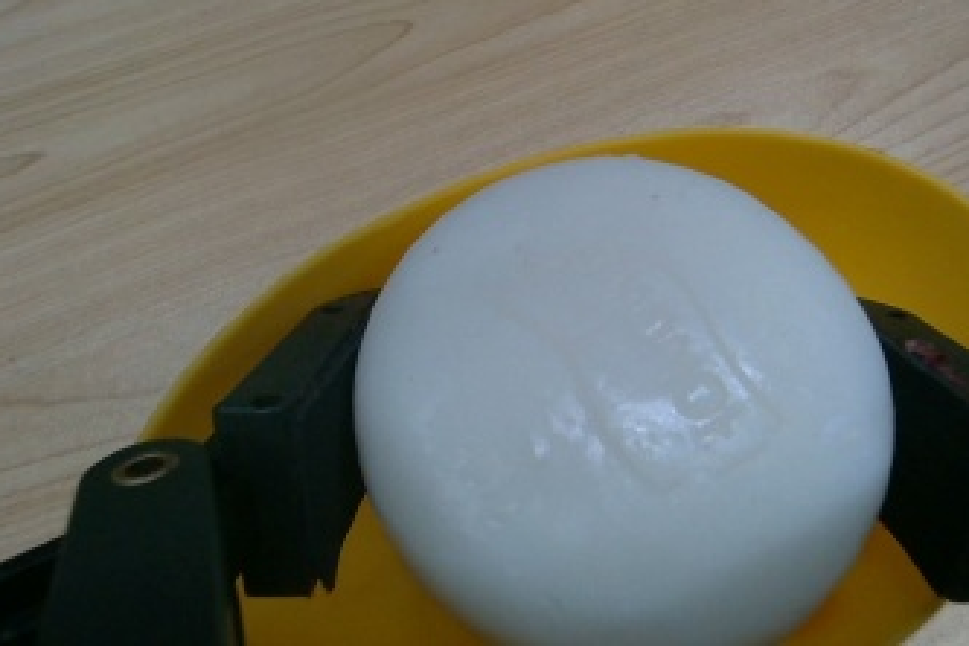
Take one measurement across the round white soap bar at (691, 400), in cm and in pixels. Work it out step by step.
Actual size ≈ 6.0 cm
Opposite edges: (356, 400), (888, 400)
Size in pixels = 888 - 356 = 532 px
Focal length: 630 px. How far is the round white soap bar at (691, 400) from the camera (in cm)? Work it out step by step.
Depth = focal length × actual size / size in pixels = 630 × 6.0 / 532 = 7.1 cm
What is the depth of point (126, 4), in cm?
17.2
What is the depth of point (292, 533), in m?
0.067
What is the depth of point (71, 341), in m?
0.139
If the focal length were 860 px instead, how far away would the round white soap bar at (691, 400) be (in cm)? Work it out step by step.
Depth = focal length × actual size / size in pixels = 860 × 6.0 / 532 = 9.7 cm
